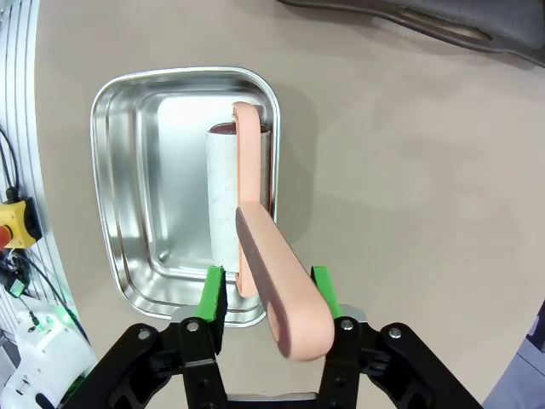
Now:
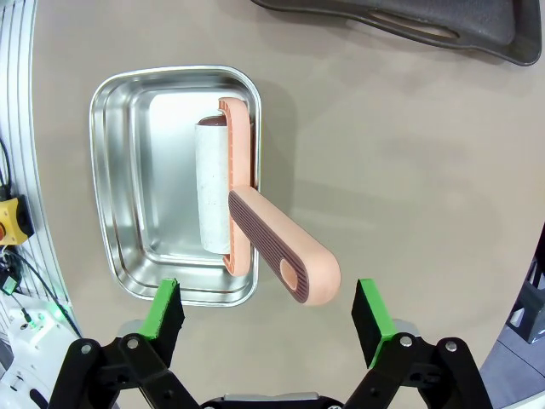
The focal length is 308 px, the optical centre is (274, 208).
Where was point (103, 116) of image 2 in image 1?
[106, 120]
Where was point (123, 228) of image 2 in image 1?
[129, 239]
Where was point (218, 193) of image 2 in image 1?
[231, 208]
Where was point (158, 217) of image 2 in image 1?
[168, 229]
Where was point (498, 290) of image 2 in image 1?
[520, 307]
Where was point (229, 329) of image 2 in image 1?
[241, 345]
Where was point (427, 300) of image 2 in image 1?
[449, 318]
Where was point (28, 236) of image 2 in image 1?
[36, 239]
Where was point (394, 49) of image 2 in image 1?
[423, 51]
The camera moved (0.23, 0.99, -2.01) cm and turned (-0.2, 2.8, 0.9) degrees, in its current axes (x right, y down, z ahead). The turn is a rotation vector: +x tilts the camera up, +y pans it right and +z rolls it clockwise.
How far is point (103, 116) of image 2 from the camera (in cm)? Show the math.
Same point in image 1: (106, 120)
Lens distortion: too large to triangulate
Estimated depth ≈ 20.0 cm
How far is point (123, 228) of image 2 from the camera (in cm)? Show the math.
Same point in image 1: (129, 239)
Lens distortion: too large to triangulate
Estimated depth ≈ 24.9 cm
